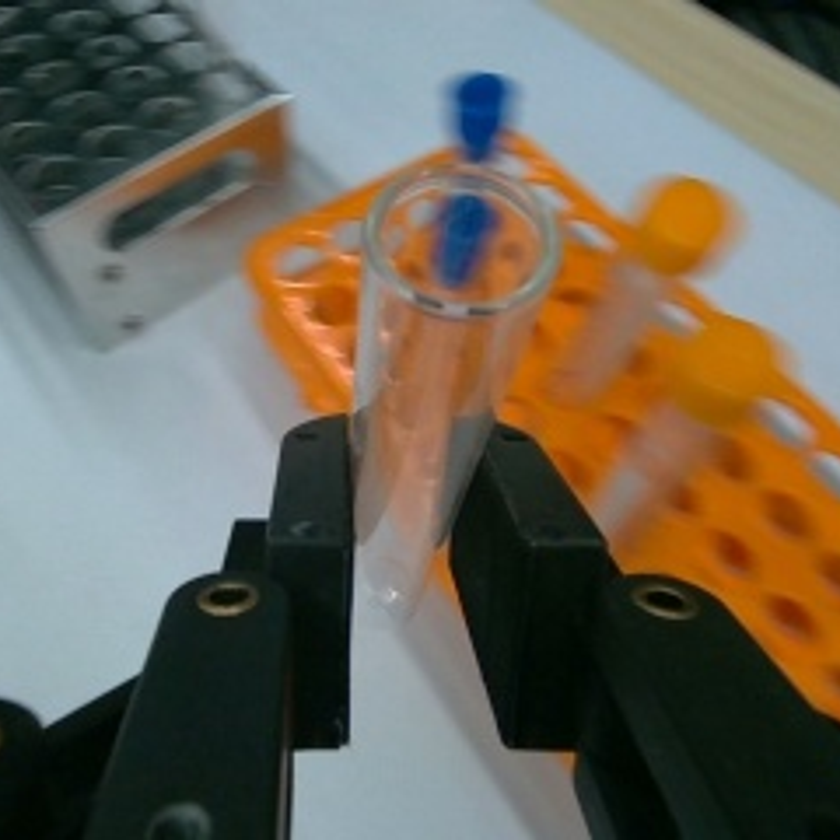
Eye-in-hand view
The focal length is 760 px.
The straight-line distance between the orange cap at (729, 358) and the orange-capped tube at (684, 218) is 3.7cm.
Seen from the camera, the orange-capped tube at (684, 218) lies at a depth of 16.3cm.
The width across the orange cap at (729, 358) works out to 2.0cm.
